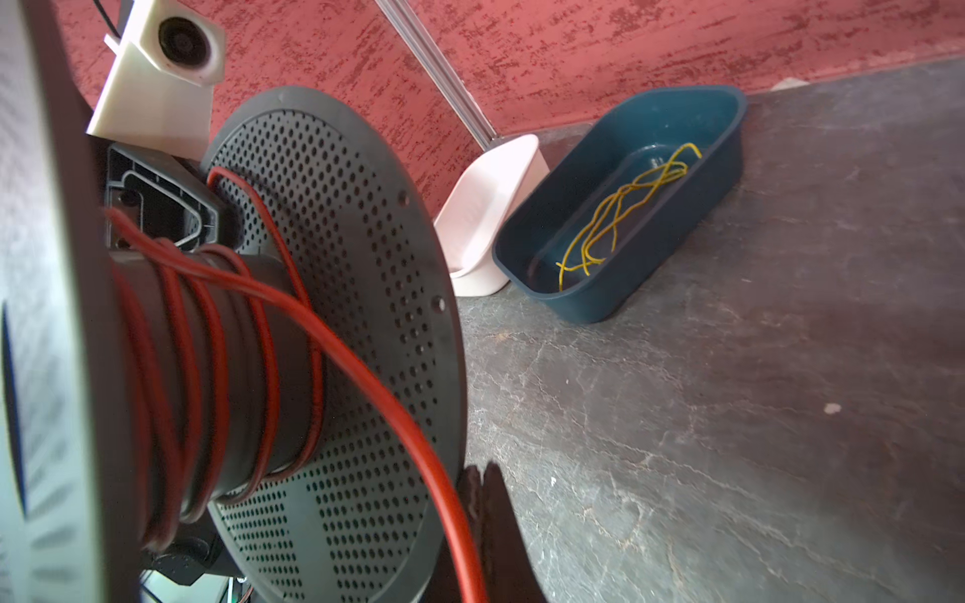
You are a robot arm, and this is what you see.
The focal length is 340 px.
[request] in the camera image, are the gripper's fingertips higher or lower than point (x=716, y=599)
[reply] In the camera image, the gripper's fingertips appear higher than point (x=716, y=599).
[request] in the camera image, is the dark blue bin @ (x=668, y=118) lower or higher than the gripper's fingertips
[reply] In the camera image, the dark blue bin @ (x=668, y=118) appears higher than the gripper's fingertips.
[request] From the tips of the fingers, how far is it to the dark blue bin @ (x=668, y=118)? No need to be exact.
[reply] My estimate: 41 centimeters.
